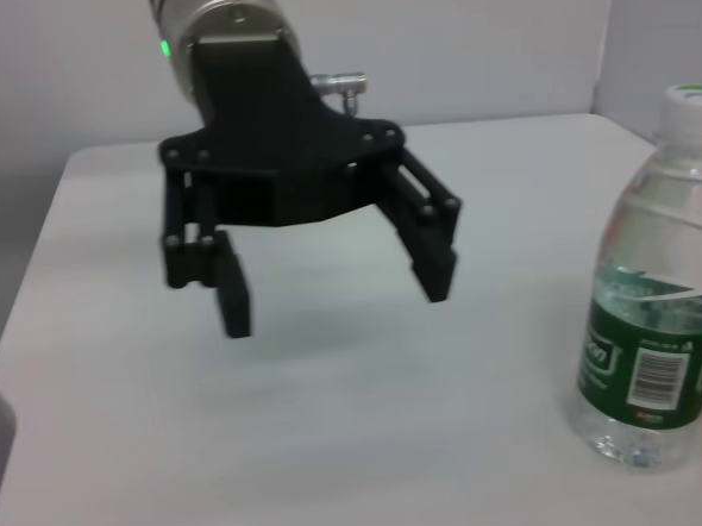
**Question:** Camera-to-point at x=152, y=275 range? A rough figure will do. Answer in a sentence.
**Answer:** Its depth is about 52cm.

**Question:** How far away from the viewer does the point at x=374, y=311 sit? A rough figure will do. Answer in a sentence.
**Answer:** Its depth is about 48cm.

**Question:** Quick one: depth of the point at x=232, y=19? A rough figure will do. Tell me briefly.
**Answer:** Maybe 33cm.

